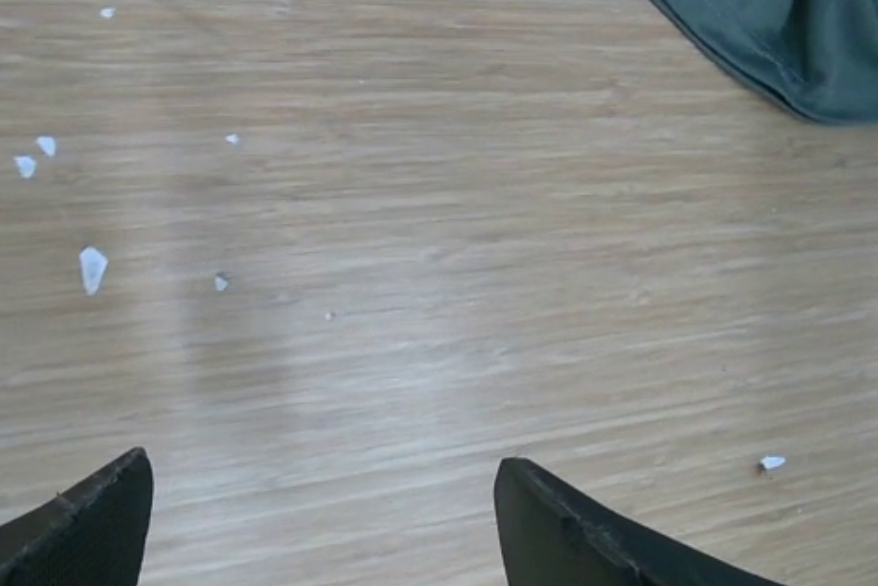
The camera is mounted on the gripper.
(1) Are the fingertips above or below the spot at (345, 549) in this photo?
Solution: above
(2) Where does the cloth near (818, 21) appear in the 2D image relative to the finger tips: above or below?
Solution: above
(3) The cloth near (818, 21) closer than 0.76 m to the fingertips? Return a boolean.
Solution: true
